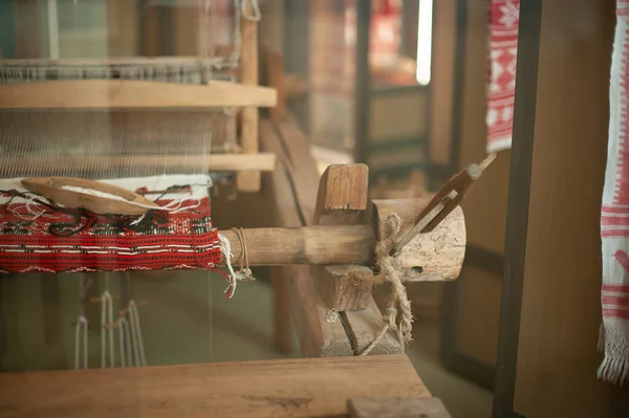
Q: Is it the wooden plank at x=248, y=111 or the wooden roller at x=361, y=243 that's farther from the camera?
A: The wooden plank
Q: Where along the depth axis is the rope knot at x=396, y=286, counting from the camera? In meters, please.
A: 1.933 m
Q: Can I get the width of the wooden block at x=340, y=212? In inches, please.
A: 3.8 in
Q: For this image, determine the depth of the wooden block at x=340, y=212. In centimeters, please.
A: 205.1 cm
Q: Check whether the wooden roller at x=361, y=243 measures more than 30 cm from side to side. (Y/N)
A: N
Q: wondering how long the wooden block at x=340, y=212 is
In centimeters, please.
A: 26.4 cm
